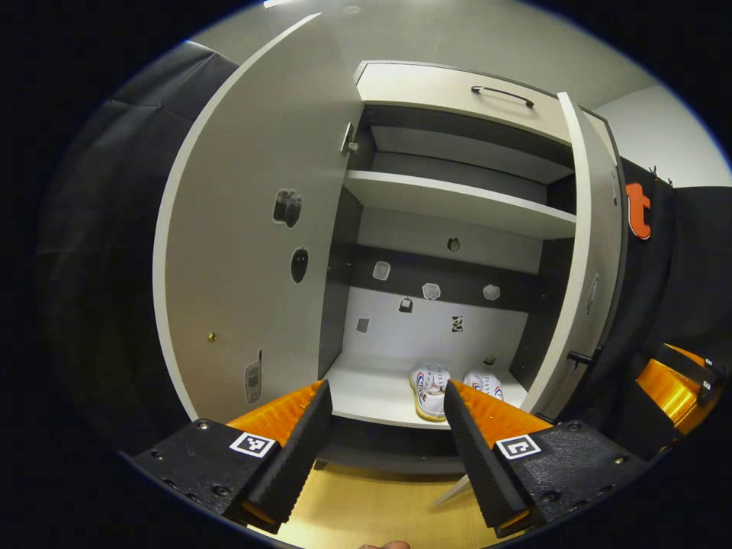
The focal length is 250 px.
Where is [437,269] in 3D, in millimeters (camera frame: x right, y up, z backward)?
(178, 14, -590)

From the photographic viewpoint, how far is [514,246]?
54.4cm

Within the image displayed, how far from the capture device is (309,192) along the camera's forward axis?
9.46 inches

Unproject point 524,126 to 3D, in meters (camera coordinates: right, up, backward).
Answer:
(0.274, 0.309, -0.292)

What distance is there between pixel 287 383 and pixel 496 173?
69.8 centimetres

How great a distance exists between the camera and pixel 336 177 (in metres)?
0.309

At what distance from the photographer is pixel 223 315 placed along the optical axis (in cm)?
14.0

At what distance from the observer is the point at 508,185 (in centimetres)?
53.8

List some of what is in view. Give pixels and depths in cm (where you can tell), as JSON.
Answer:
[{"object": "small dark handle", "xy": [578, 357]}, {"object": "bottom shelf", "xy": [368, 393], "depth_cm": 43.5}, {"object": "open shoe cabinet", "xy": [452, 198], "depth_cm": 38.4}]

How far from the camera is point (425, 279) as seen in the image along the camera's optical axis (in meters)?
0.598

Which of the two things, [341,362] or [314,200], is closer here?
[314,200]

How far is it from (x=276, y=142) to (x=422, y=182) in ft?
0.832

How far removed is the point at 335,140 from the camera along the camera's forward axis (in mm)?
270

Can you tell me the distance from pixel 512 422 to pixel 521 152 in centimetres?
56.6

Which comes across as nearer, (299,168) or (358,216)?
(299,168)

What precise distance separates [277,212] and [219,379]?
152 millimetres

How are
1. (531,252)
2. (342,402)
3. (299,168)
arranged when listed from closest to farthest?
(299,168) < (342,402) < (531,252)

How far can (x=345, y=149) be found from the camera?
310mm
